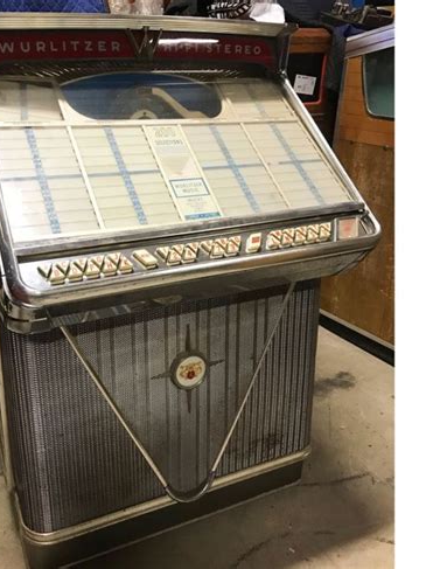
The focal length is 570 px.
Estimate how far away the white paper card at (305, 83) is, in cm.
268.8
